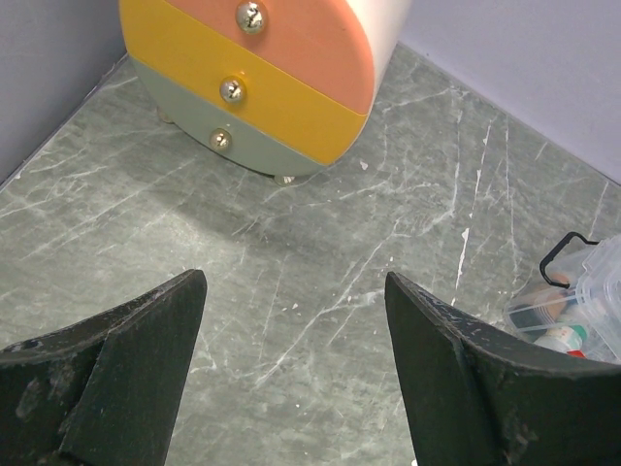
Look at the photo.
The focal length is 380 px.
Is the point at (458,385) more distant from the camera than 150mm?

No

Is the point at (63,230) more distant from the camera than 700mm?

No

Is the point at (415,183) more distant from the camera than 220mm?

Yes

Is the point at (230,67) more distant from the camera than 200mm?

Yes

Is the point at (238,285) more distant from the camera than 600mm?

No

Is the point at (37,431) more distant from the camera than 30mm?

Yes

